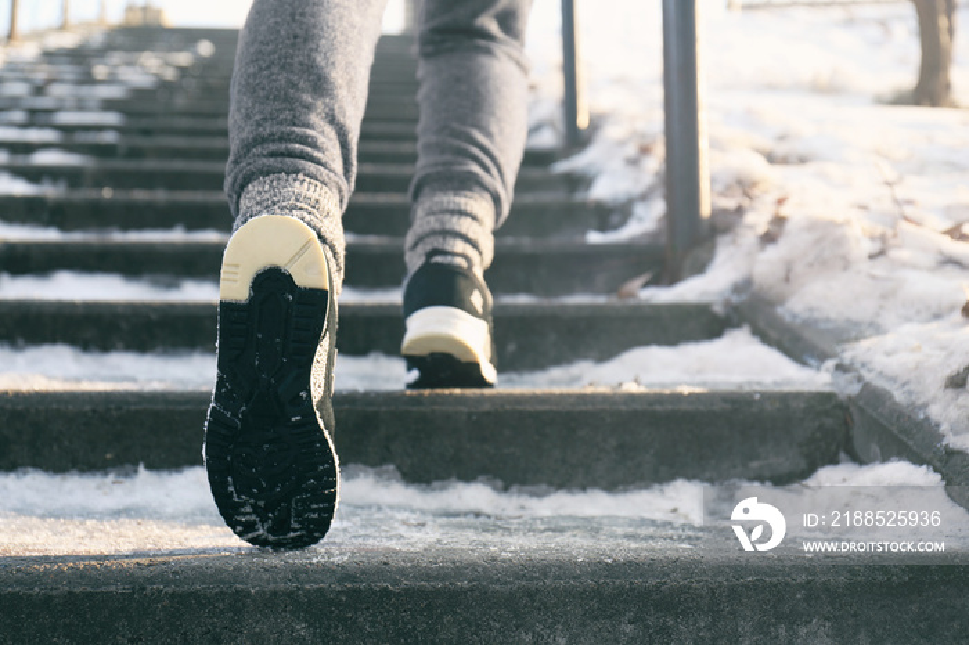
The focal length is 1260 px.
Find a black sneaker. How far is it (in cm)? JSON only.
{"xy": [274, 388], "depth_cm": 106.6}
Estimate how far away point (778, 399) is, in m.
1.30
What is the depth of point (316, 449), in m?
1.07
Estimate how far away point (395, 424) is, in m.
1.29
